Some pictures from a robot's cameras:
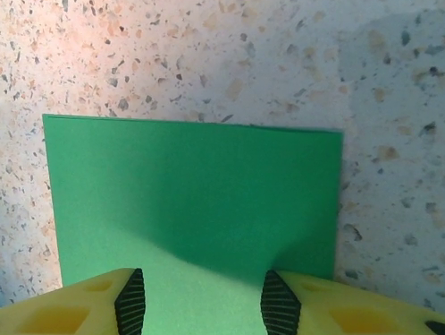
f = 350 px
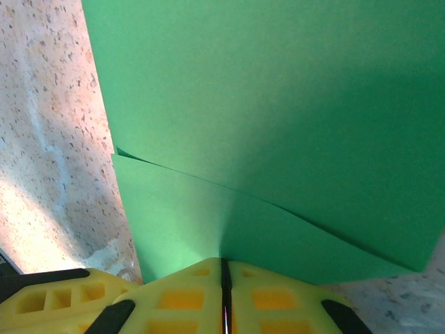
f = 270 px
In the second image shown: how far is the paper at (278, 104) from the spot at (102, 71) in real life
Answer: 0.065m.
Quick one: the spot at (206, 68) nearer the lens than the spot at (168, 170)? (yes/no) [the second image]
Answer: Yes.
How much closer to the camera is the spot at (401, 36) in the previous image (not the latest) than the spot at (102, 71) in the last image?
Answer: 0.024m.
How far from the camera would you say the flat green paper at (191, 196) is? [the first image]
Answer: 0.097m.
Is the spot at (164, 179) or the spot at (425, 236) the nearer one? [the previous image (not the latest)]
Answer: The spot at (425, 236).
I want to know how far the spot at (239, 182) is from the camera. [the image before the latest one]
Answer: 0.090m.
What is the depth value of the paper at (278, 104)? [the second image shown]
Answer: 0.061m.
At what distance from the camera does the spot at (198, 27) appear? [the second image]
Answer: 0.066m.
